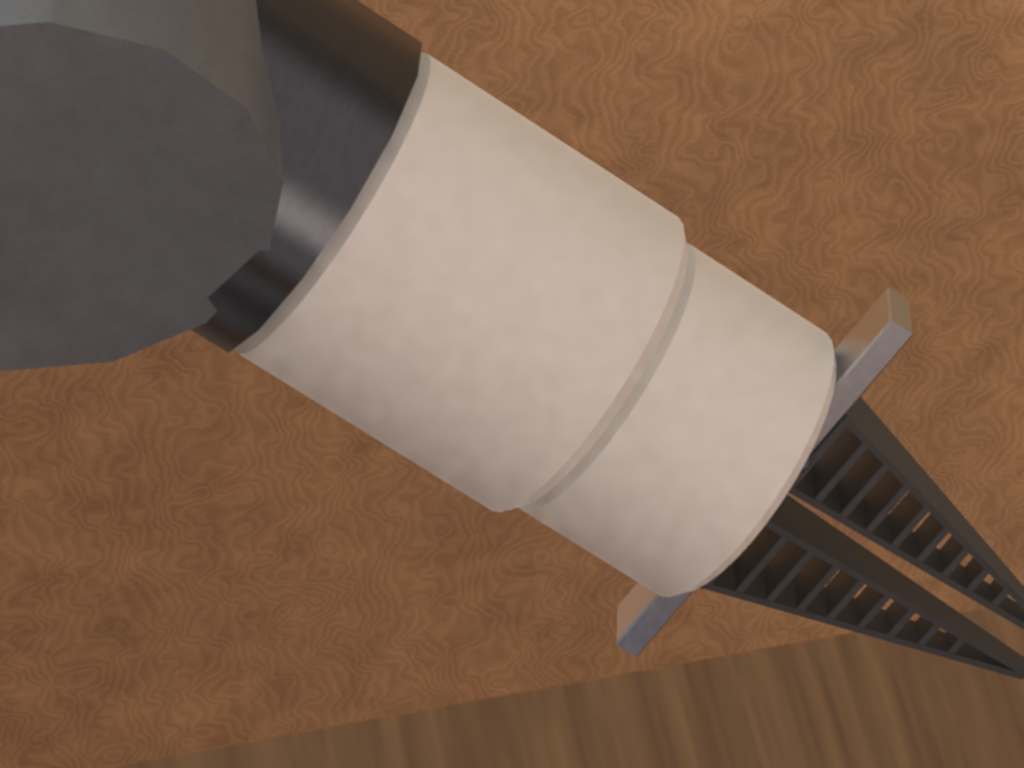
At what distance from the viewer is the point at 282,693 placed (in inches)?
58.22

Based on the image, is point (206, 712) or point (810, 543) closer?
point (810, 543)

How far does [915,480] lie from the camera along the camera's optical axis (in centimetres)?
80.2

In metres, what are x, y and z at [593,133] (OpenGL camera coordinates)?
(0.027, 0.083, -1.272)

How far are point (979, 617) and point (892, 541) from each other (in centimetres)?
16.0

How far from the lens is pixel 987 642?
822mm

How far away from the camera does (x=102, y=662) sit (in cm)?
144.1

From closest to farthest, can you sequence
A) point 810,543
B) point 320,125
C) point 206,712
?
point 320,125
point 810,543
point 206,712

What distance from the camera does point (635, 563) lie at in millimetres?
788

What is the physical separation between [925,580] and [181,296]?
2.605ft

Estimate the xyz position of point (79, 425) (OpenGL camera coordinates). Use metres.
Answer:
(-0.151, -0.014, -1.334)

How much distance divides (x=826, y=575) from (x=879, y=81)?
49.5 centimetres

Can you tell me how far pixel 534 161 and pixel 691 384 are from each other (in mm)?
55

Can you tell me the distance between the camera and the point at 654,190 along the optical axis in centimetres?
130.0

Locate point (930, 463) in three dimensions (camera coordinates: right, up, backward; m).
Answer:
(0.159, -0.030, -1.448)

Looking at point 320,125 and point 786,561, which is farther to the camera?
point 786,561

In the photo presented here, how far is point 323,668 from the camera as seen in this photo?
1.472 meters

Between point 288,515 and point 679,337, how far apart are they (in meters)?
0.640

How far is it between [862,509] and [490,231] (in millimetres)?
113

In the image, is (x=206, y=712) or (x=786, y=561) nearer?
(x=786, y=561)

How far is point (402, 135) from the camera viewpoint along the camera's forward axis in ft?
2.461

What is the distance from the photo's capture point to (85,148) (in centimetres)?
71.7

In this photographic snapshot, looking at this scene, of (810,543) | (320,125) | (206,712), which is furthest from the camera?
(206,712)
